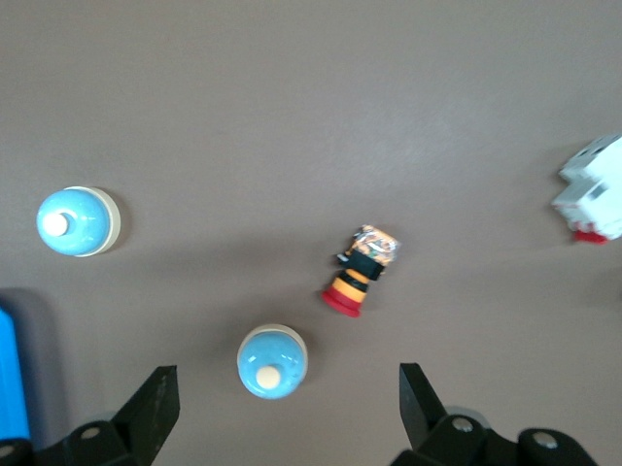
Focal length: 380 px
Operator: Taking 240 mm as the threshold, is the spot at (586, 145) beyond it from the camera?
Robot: yes
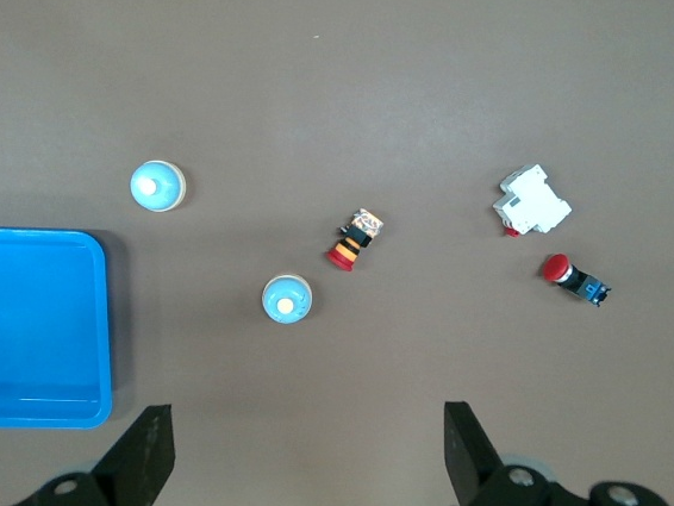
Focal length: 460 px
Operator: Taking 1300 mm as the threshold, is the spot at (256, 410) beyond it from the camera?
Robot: no
